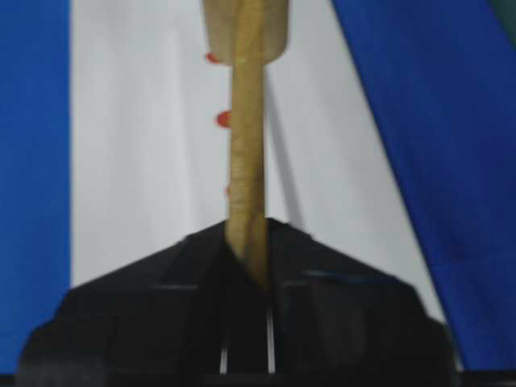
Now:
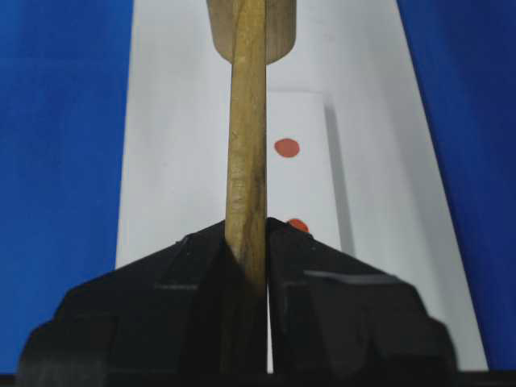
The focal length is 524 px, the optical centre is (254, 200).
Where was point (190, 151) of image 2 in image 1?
[132, 77]
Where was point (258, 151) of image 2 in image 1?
moved
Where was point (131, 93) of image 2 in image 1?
[76, 37]
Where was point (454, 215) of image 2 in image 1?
[369, 106]
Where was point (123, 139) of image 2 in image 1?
[72, 73]
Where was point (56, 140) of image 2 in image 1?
[11, 79]
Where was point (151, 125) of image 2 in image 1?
[96, 60]
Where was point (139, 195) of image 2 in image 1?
[89, 115]
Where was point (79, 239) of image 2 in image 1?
[37, 153]
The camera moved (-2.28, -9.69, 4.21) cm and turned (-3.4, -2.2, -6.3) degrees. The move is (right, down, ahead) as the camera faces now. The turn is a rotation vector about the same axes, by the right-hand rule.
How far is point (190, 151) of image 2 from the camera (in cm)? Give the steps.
Match in image 1: (132, 77)
Lens distortion: small
With the camera's turn undone = (132, 77) rotated by (3.4, 2.2, 6.3) degrees = (167, 33)
Shift in y = 33 - 151 = -118 px
Pixels from centre = 33 - 200 = -167 px
Depth = (focal length * move down - pixels from centre * move ahead) / shift = (524 * (-9.69) - (-167) * 4.21) / (-118) = (-5077.56 - (-703.07)) / (-118) = -4374.49 / (-118) = 37.1 cm
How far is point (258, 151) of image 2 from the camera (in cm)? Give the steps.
Match in image 1: it moved, so can't triangulate
Depth: about 13.2 cm
